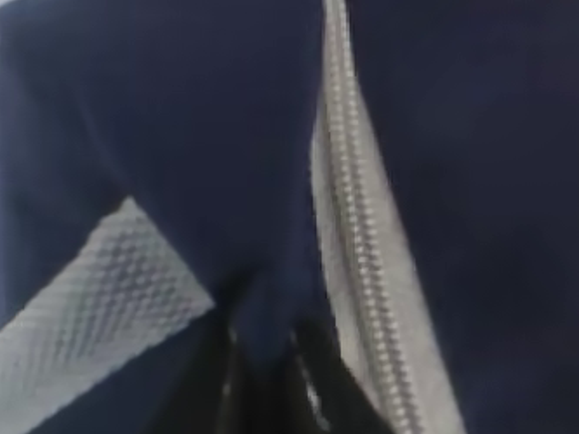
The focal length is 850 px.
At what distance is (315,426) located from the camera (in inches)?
3.63

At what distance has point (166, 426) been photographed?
8.9 centimetres

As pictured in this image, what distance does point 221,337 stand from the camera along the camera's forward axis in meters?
0.11

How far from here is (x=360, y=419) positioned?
9.2 cm
